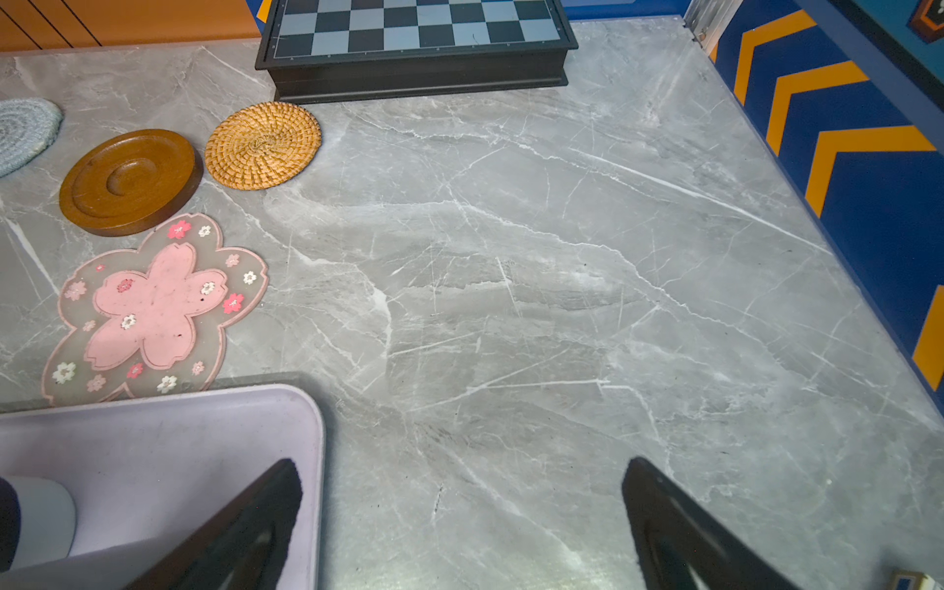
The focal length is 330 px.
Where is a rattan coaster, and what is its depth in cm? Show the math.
Pixel: (263, 144)
Edge pixels: (205, 163), (319, 128)
Size in pixels = sqrt((319 - 205)^2 + (163 - 128)^2) = 119 px
Actual size: about 10.8 cm
Distance from the camera = focal length * actual size / size in pixels = 330 * 10.8 / 119 = 29.9 cm
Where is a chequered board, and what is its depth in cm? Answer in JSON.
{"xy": [322, 27], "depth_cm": 34.5}
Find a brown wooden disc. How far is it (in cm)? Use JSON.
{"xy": [132, 181], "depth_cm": 30.2}
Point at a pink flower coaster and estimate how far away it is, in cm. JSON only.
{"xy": [149, 304], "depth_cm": 25.4}
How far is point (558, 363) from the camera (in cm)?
23.7
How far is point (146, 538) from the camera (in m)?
0.191
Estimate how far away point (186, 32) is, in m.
0.423
